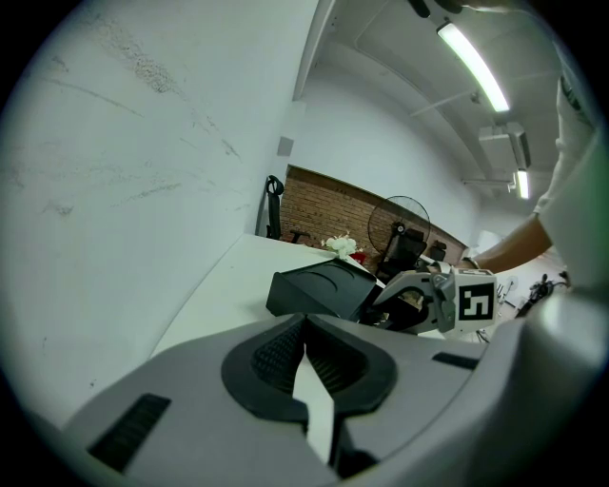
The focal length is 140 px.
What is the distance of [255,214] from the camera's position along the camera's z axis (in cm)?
104.6

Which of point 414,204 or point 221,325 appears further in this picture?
point 414,204

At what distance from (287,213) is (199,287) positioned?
1816mm

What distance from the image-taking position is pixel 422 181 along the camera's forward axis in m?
2.067

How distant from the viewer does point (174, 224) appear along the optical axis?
160 millimetres

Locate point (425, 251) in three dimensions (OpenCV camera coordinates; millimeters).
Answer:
(2762, 191, 2705)

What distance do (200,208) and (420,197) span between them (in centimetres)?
310.7

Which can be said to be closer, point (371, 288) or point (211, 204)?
point (211, 204)

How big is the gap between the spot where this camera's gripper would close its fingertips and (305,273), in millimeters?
191

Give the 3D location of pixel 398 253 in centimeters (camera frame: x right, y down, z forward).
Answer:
(145.0, 15.9, 199.3)

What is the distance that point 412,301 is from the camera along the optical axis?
2.122 meters

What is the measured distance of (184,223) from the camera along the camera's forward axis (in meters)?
0.184

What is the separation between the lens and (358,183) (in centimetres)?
189.1

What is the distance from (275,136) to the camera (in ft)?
3.294

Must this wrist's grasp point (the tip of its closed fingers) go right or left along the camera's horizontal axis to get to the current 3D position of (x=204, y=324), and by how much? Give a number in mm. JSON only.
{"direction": "left", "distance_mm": 163}

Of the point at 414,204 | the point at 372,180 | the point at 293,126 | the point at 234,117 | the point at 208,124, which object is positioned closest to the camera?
the point at 208,124

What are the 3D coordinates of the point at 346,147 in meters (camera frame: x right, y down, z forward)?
(0.580, -1.302, 1.712)

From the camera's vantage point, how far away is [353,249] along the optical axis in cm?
70.8

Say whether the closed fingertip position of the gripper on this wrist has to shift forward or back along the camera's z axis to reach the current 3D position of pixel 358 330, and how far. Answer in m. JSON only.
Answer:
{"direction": "back", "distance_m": 0.037}

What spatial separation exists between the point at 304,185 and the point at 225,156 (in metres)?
1.773

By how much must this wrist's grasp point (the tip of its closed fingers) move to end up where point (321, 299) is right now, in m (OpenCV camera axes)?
(0.019, 0.038, 0.114)

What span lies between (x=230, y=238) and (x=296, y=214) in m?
1.596

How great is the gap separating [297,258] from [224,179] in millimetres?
386

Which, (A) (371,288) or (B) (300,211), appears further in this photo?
(B) (300,211)

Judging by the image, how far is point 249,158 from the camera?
47.7cm

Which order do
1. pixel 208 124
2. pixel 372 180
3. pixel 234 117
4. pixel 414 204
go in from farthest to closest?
pixel 372 180, pixel 414 204, pixel 234 117, pixel 208 124

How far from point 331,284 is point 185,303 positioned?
28.0 centimetres
